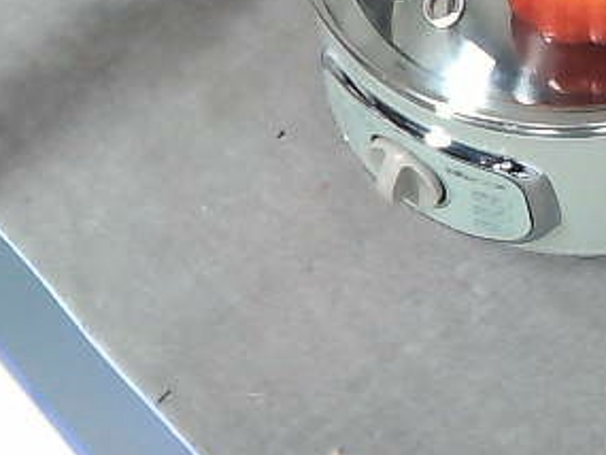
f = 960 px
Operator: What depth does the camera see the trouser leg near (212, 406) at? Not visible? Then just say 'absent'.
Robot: absent
Operator: Can you measure the surface at (1, 417) to the tabletop near (258, 77)? Not visible? Then just say 'absent'.
Robot: It comes to 25.2 centimeters.
Operator: Estimate depth: the surface at (26, 1).
Robot: 62.3 centimeters from the camera.
